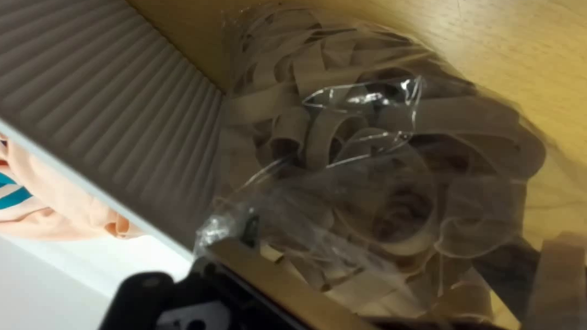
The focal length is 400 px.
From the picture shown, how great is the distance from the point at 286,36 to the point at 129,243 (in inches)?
10.63

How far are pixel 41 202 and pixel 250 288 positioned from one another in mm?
294

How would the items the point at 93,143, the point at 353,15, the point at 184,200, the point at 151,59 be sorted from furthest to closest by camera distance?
the point at 353,15 > the point at 151,59 > the point at 184,200 > the point at 93,143

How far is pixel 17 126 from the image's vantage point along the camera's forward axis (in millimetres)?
136

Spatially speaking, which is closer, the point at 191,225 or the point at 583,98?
the point at 191,225

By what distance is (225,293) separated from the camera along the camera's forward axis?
0.10 meters

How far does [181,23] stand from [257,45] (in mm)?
90

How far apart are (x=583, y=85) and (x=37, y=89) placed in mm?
327

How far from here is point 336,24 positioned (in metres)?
0.21

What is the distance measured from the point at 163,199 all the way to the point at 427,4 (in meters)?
0.20

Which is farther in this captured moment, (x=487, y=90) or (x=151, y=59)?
(x=487, y=90)

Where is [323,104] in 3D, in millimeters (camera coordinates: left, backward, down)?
(-12, -162, -24)

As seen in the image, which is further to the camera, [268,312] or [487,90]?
[487,90]

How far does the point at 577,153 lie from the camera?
1.028 ft

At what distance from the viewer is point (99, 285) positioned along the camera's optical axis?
1.353ft

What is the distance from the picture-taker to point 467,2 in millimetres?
255

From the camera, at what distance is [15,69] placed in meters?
0.15

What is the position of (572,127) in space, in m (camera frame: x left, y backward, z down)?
(-0.209, -0.301, -0.028)

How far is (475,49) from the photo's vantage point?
272mm

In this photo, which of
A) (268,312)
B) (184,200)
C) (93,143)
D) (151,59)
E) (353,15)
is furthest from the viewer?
(353,15)

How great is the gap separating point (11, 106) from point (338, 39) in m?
0.14

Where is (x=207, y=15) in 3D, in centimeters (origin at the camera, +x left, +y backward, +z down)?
(5.7, -26.5, -9.9)

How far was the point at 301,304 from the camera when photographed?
0.09 meters
